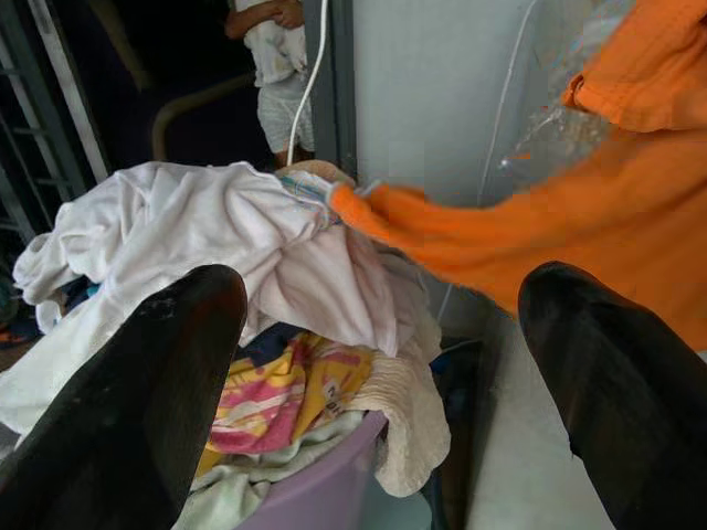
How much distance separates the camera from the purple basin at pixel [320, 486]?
I'd say 0.327 m.
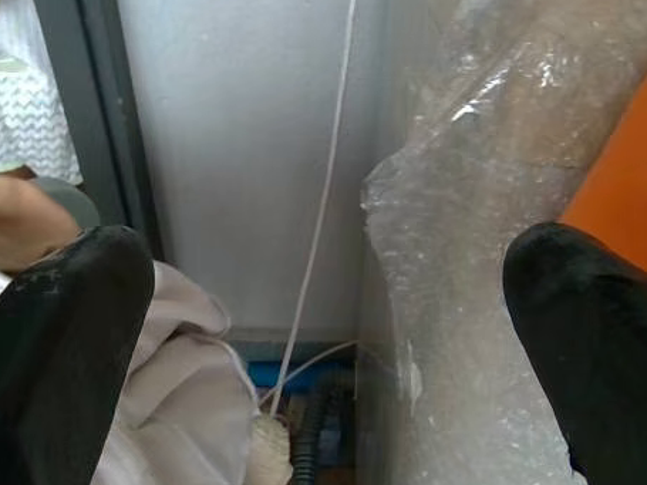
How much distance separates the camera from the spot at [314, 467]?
I'd say 0.860 m.
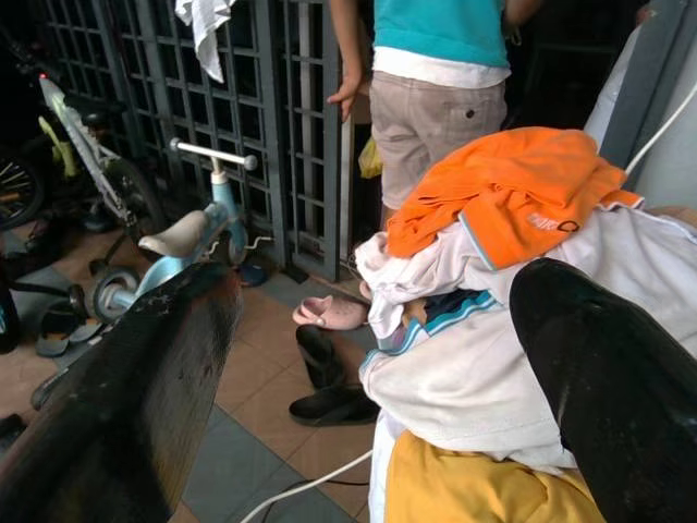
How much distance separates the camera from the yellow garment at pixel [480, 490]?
I'd say 0.284 m.
